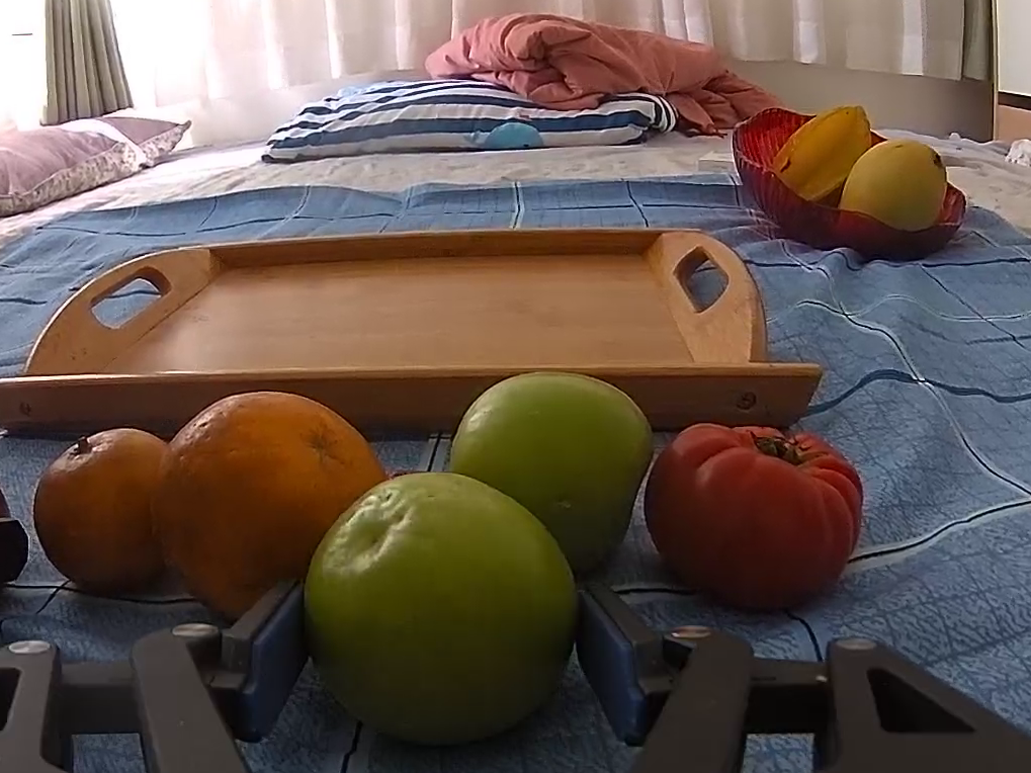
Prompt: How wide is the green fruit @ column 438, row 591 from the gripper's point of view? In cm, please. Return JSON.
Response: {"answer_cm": 4.9}

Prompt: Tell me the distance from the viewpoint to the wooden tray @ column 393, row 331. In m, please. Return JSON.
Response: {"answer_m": 0.388}

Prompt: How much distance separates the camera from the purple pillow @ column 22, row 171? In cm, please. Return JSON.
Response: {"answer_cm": 121.9}

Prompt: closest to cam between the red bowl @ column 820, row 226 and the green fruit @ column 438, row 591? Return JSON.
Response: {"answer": "green fruit"}

